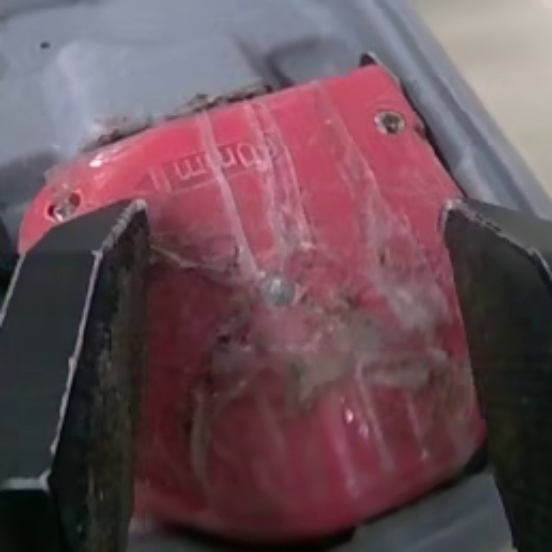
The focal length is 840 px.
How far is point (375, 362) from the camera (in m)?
0.097
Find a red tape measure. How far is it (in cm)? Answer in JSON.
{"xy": [279, 371], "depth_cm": 9.6}
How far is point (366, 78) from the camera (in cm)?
12.3
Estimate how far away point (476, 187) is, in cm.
11.7
